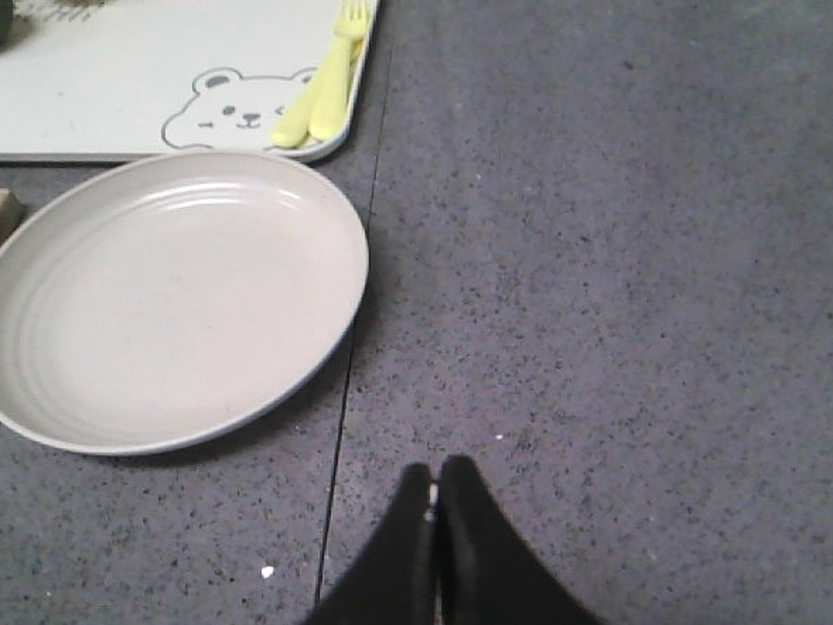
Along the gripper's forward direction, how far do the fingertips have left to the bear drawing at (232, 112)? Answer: 15.8 inches
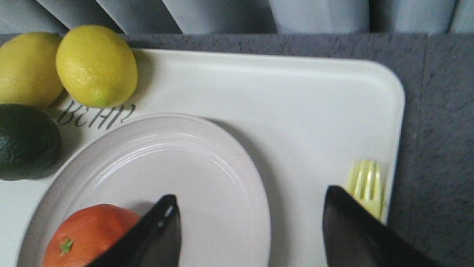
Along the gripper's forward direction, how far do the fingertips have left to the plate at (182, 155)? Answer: 7.1 inches
